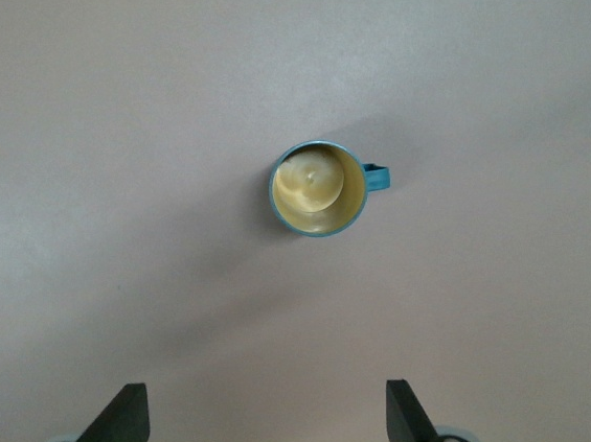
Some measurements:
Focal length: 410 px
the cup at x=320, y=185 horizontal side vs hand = right
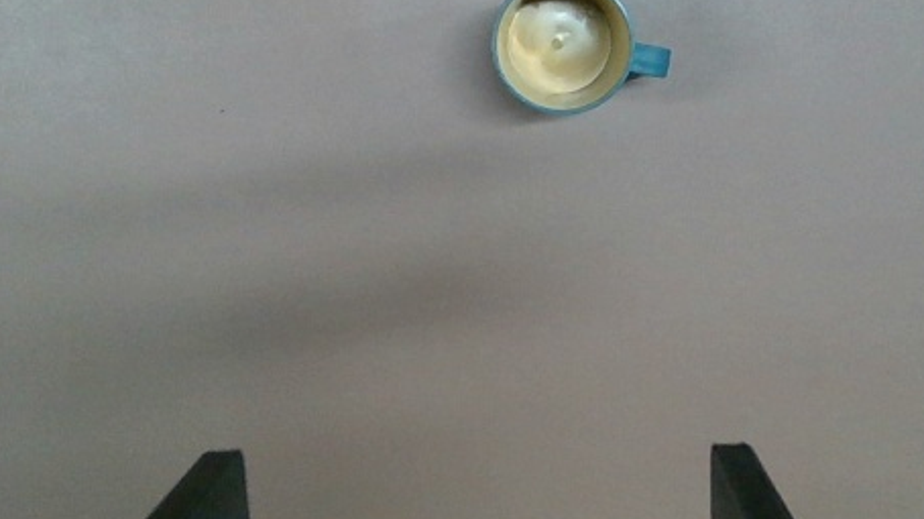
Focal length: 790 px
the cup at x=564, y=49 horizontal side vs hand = right
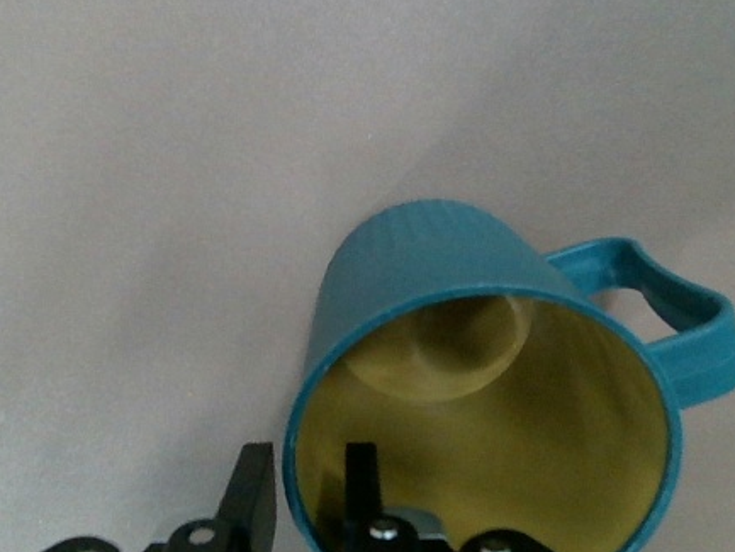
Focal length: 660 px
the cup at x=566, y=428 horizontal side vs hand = right
